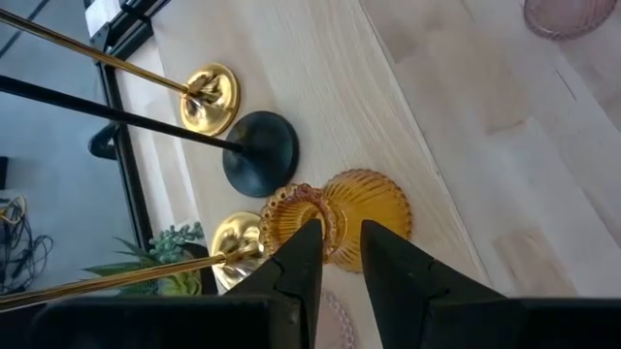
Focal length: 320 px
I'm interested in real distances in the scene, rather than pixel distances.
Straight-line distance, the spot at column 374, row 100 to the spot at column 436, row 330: 181 millimetres.
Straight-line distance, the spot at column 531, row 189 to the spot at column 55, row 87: 2977 millimetres.
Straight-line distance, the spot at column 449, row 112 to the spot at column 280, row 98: 188 millimetres.
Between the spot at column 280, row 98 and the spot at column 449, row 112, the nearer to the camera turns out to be the spot at column 280, row 98.
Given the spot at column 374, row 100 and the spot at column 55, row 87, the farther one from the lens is the spot at column 55, row 87.
